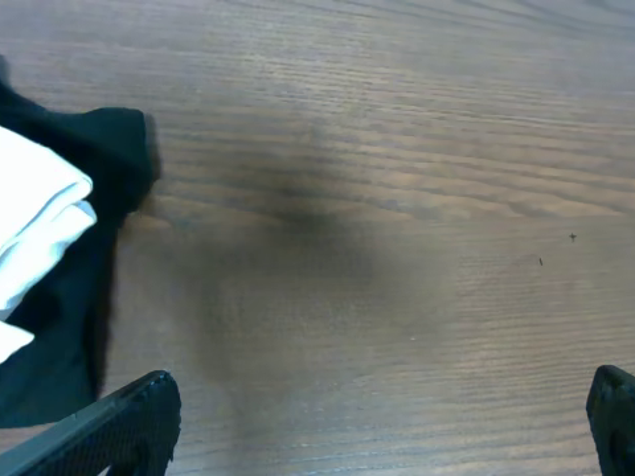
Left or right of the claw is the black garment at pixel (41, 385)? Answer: left
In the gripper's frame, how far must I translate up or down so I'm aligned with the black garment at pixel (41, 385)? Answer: 7.5 cm down
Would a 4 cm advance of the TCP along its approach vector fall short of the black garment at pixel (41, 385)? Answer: yes
